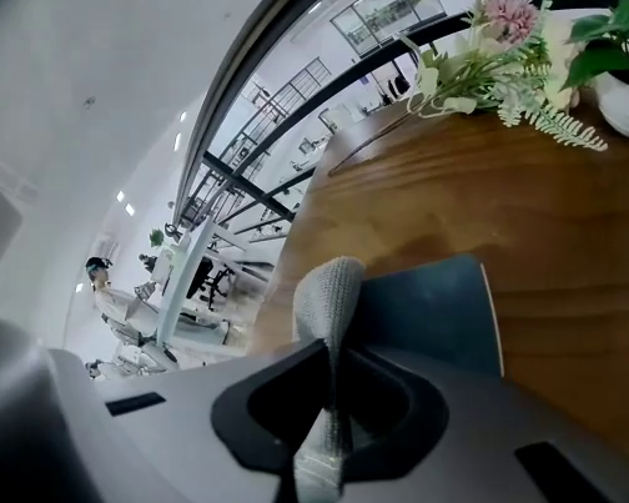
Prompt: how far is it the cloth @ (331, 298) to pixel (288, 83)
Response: around 637.2cm

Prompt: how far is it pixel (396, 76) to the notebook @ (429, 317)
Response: around 763.8cm

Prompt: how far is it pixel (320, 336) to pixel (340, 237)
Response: around 10.4cm

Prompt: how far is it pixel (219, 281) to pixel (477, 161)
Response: around 287.9cm

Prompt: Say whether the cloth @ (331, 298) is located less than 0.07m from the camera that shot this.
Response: no

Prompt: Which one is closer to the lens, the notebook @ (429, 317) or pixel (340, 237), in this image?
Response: the notebook @ (429, 317)

